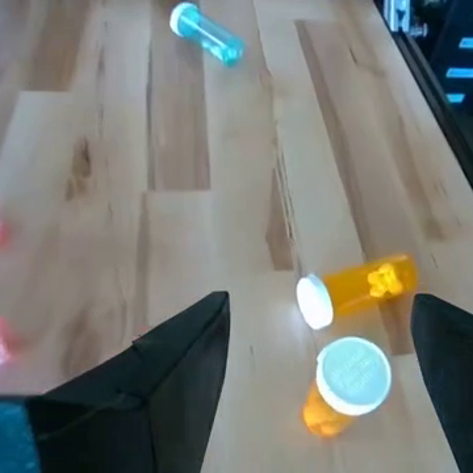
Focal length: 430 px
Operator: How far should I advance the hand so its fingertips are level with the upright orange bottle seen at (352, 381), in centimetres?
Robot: 2.9 centimetres
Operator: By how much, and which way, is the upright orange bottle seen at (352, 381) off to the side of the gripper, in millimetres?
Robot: right 12 millimetres
